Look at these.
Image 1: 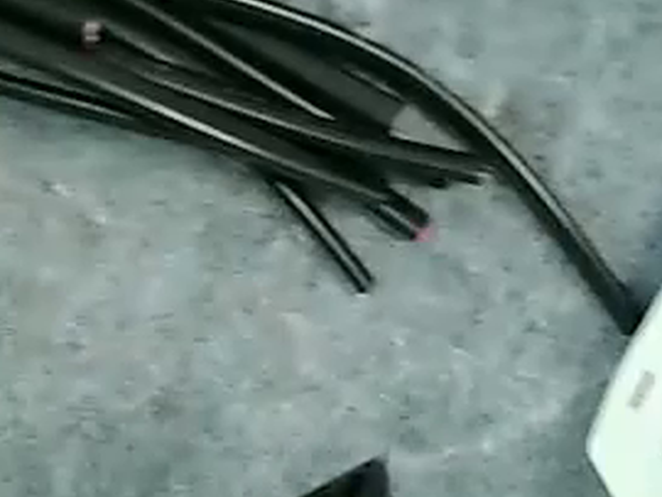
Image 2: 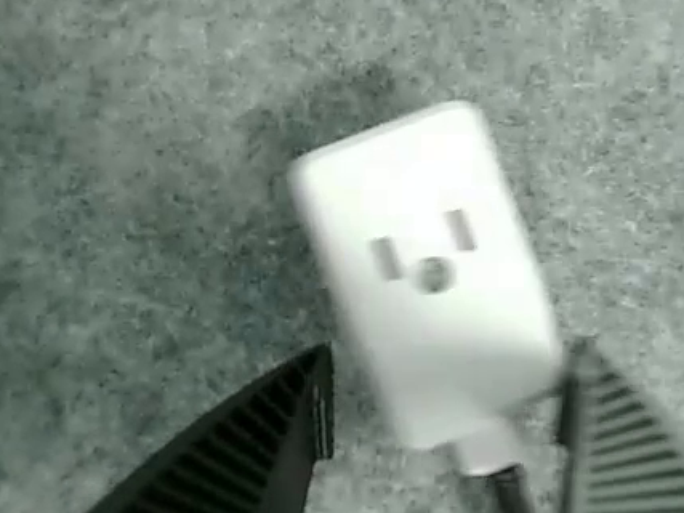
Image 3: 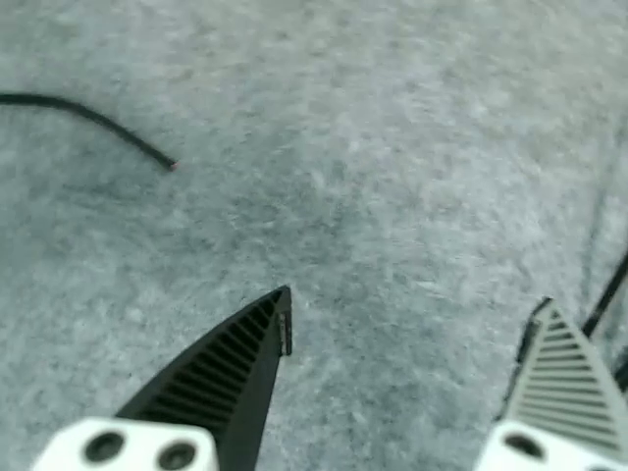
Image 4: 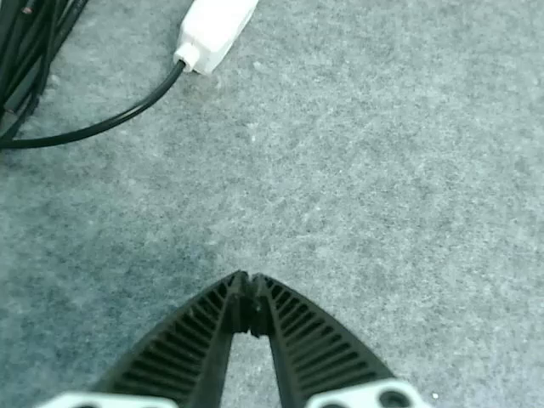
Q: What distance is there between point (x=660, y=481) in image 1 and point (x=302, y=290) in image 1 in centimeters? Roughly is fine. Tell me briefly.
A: Roughly 6cm.
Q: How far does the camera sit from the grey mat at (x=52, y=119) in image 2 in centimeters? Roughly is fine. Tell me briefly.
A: The grey mat at (x=52, y=119) in image 2 sits about 13cm away.
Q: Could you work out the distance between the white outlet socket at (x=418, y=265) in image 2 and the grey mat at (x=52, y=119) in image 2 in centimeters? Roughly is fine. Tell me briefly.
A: roughly 7cm
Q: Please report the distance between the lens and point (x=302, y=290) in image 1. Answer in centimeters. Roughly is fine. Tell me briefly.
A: Around 18cm.
